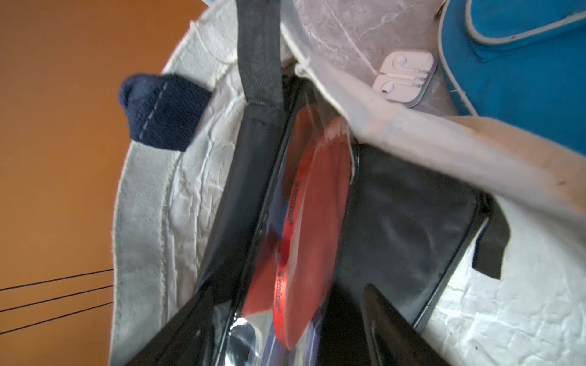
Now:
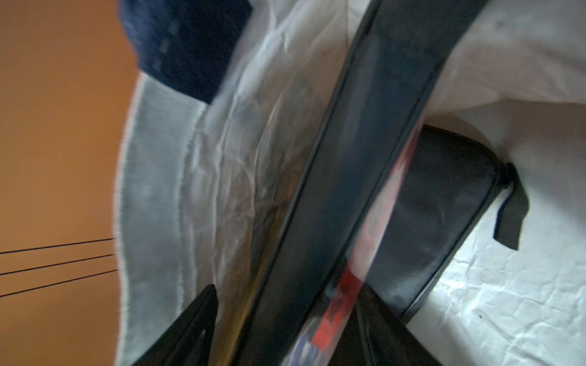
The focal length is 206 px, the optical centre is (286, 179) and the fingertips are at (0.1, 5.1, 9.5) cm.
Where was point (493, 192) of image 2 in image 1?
[477, 221]
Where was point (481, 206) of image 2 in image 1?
[466, 234]
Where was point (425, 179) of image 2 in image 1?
[413, 207]
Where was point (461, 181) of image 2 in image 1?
[445, 209]
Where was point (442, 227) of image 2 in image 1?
[432, 255]
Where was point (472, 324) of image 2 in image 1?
[469, 356]
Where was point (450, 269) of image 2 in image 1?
[446, 296]
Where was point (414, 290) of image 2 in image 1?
[410, 318]
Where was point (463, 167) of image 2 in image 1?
[446, 194]
